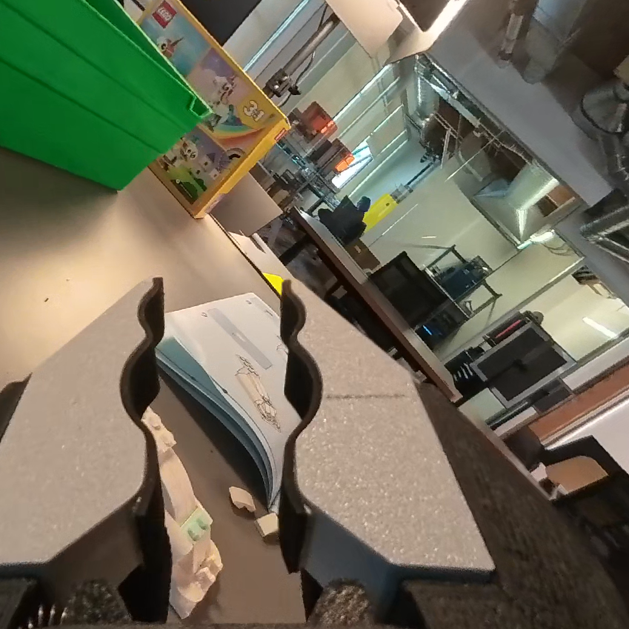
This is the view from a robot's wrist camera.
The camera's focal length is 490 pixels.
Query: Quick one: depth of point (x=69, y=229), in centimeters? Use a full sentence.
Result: Relative to the camera, point (x=69, y=229) sits at a depth of 27.8 cm.
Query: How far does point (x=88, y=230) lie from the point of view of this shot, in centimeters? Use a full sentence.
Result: Along the camera's viewing axis, point (x=88, y=230) is 29.9 cm out.
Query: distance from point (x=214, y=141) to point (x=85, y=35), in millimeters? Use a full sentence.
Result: The segment joining point (x=214, y=141) and point (x=85, y=35) has a length of 266 mm.
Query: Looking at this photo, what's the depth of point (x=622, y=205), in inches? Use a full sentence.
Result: Along the camera's viewing axis, point (x=622, y=205) is 200.0 in out.
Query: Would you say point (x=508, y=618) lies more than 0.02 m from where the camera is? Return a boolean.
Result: True
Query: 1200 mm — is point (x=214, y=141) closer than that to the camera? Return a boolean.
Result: True
